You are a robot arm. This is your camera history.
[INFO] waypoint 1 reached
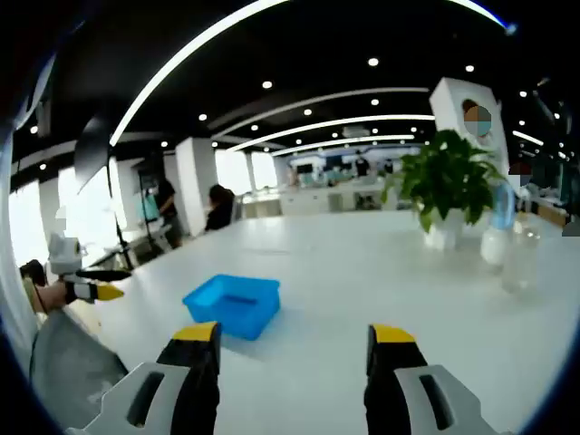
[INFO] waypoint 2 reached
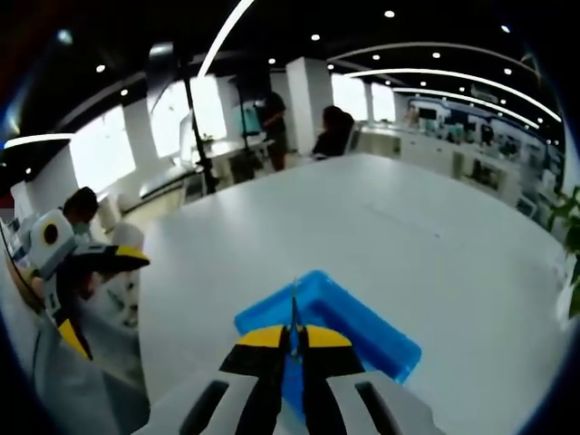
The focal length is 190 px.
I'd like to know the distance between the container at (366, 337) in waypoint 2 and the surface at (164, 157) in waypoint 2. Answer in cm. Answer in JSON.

{"result_cm": 414}

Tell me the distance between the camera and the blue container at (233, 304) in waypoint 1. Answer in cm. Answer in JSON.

{"result_cm": 38}

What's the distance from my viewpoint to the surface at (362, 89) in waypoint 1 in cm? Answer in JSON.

{"result_cm": 269}

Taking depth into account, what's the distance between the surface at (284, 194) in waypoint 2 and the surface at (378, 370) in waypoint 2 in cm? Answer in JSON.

{"result_cm": 54}

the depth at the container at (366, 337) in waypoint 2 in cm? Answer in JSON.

{"result_cm": 19}

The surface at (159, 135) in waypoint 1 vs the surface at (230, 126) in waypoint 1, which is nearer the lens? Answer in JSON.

{"result": "surface at (159, 135) in waypoint 1"}

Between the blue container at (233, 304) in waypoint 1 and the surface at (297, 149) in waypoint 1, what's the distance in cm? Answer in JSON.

{"result_cm": 510}

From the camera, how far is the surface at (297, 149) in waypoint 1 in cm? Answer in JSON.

{"result_cm": 487}

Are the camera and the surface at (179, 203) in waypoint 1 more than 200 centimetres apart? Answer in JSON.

{"result": true}

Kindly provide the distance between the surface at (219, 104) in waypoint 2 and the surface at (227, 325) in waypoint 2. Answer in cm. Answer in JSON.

{"result_cm": 416}

